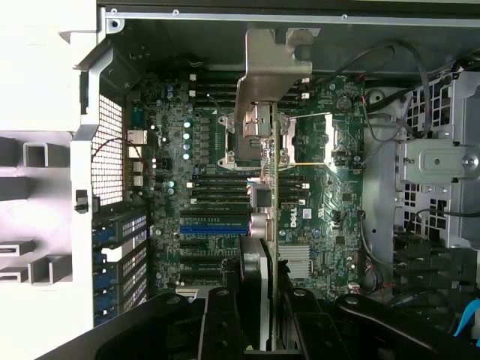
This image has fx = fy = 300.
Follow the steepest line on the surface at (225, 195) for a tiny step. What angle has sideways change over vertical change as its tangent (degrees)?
88
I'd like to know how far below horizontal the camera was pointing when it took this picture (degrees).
88
